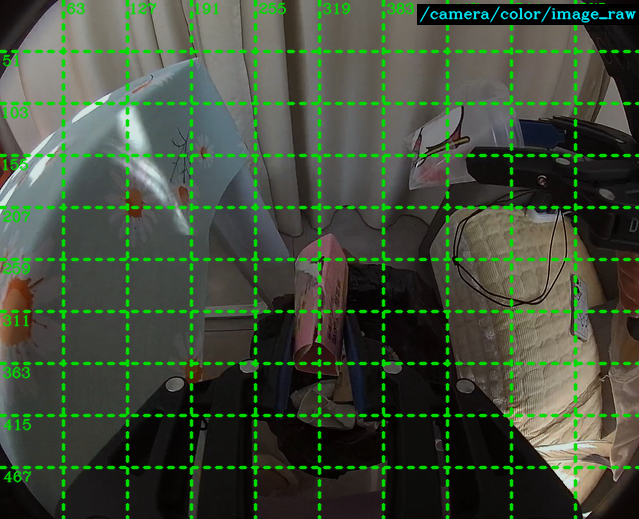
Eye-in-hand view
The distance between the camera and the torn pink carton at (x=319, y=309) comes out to 99 millimeters.
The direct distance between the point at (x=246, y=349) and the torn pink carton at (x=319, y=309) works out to 702 millimeters.
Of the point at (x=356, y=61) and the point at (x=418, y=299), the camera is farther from the point at (x=356, y=61).
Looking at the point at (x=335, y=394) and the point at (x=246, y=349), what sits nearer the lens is the point at (x=335, y=394).
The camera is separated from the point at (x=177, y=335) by 154 millimeters.
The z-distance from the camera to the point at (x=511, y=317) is 371 millimeters.
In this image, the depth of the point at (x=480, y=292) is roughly 444 millimeters.
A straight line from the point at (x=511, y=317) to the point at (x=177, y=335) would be 539 millimeters long.
